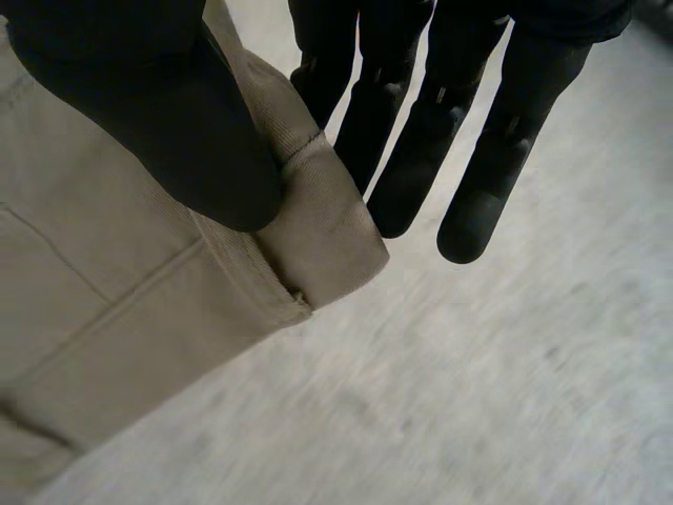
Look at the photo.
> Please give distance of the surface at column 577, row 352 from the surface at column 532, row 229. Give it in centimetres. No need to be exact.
22 cm
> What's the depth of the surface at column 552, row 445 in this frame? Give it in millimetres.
595 mm
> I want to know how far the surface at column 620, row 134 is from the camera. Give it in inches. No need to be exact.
34 in
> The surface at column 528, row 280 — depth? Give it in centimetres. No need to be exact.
69 cm
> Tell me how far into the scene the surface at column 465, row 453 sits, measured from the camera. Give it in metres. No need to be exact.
0.56 m
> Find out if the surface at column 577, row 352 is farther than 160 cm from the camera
No
